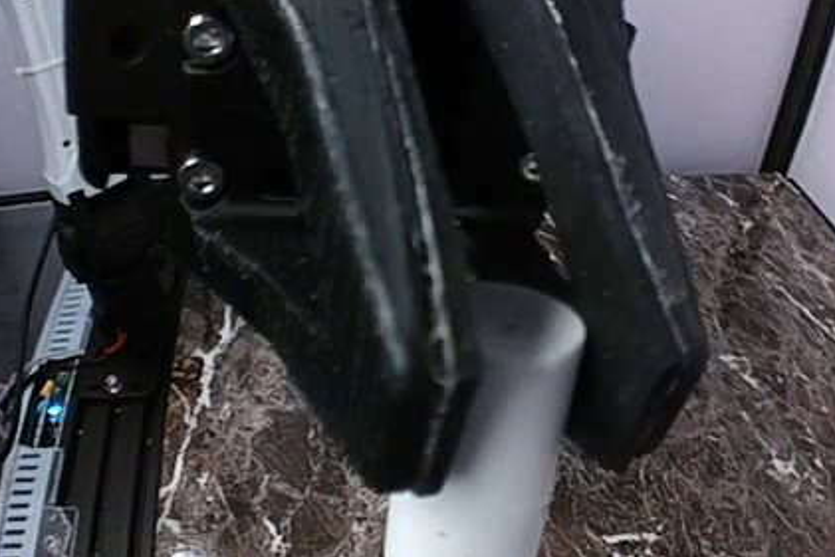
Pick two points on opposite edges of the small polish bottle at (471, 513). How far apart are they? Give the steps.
Real size ≈ 1.5 cm
Endpoints: (389, 507), (544, 519)
Apparent size = sqrt((544 - 389)^2 + (519 - 507)^2) = 155 px
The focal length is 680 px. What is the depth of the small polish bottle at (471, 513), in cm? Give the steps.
Depth = focal length * real size / apparent size = 680 * 1.5 / 155 = 6.6 cm
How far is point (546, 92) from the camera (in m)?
0.07
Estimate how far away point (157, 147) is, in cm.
11.5
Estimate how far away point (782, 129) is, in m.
0.82
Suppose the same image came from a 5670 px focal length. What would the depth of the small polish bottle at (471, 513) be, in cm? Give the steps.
Depth = focal length * real size / apparent size = 5670 * 1.5 / 155 = 54.9 cm
